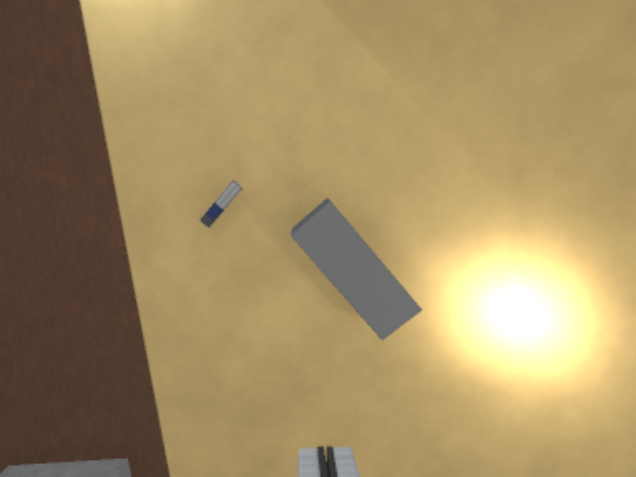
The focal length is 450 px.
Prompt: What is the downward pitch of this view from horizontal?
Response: ~81 degrees.

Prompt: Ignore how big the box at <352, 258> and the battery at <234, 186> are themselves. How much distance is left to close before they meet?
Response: ~5.3cm.

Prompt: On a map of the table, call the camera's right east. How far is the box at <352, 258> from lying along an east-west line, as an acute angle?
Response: ~50 degrees.

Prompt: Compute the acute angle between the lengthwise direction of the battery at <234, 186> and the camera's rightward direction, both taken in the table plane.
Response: ~48 degrees.

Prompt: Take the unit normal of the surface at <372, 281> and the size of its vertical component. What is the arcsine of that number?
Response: ~90 degrees.

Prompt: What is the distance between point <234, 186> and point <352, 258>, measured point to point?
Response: ~11.4cm.

